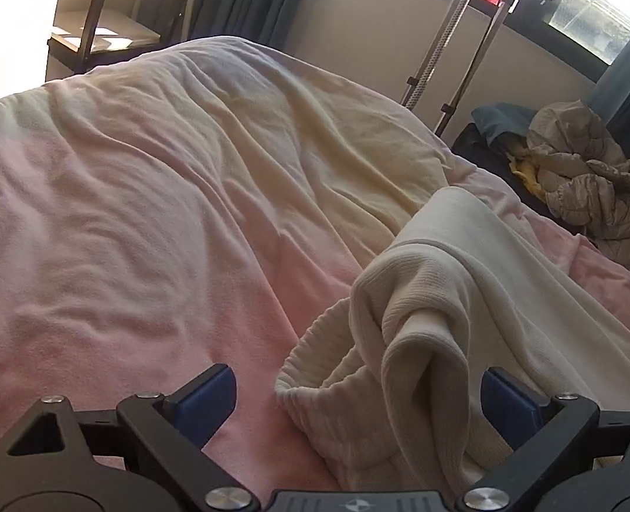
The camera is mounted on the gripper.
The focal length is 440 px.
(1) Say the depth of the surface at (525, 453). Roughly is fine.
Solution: 3 inches
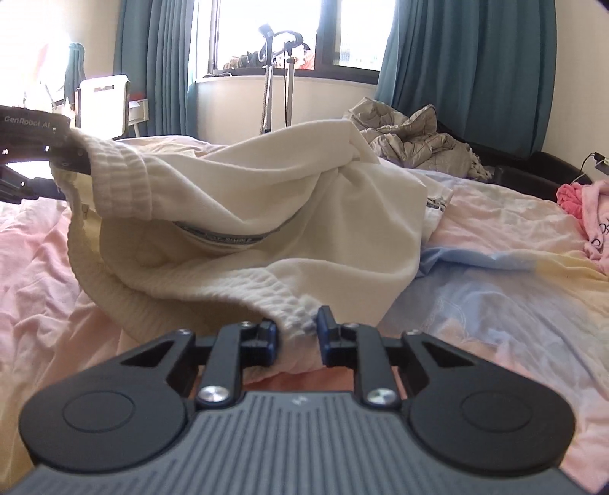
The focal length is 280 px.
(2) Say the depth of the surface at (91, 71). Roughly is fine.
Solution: 51 inches
